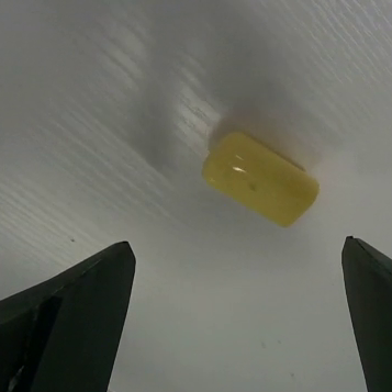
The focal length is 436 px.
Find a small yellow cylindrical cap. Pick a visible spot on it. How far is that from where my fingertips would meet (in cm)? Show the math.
Where the fingertips would meet: pixel (237, 248), depth ≈ 14.9 cm
Small yellow cylindrical cap: pixel (261, 177), depth ≈ 15.4 cm
Forward = object depth − fingertip depth = 15.4 − 14.9 = 0.5 cm
Right of the fingertips ≈ 0.9 cm
Down from the fingertips ≈ -2.4 cm
Straight-line distance = √(forward² + right² + down²) = √(0.5² + 0.9² + (-2.4)²) = 2.6 cm
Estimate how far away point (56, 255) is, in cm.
20.3
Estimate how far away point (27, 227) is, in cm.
19.3
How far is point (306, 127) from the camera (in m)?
0.160
